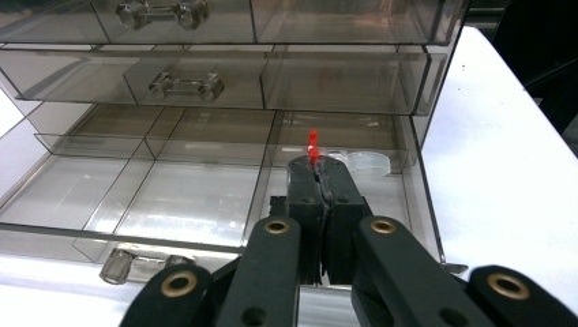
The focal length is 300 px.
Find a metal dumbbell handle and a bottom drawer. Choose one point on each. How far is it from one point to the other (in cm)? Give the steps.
Metal dumbbell handle: at (195, 14), depth ≈ 11.8 cm
Bottom drawer: at (157, 188), depth ≈ 16.7 cm
Difference across the image ≈ 8.3 cm
Depth difference = 16.7 − 11.8 = 4.9 cm
Total distance = √(difference across the image² + depth difference²) = √(8.3² + 4.9²) = 9.6 cm
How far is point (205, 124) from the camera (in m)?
0.205
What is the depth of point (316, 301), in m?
0.119
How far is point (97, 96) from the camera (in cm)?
16.0
